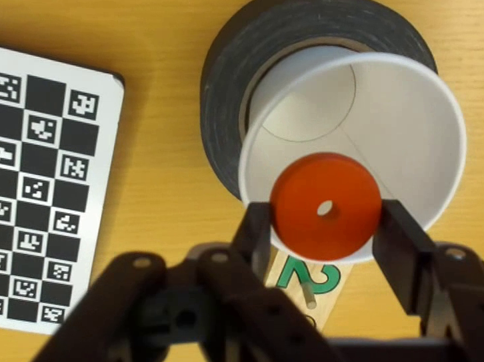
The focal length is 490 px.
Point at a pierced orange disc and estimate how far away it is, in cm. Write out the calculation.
Position in the image: (325, 196)
Opposite edges: (308, 155), (342, 257)
Apparent span = √((342 - 308)² + (257 - 155)²) = 108 px
Actual span ≈ 3.7 cm
Depth = focal length × actual span / apparent span = 490 × 3.7 / 108 = 16.8 cm
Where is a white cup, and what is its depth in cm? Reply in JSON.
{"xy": [360, 105], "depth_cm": 27.3}
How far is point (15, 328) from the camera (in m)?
0.339
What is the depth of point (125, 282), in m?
0.112
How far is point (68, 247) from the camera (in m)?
0.308
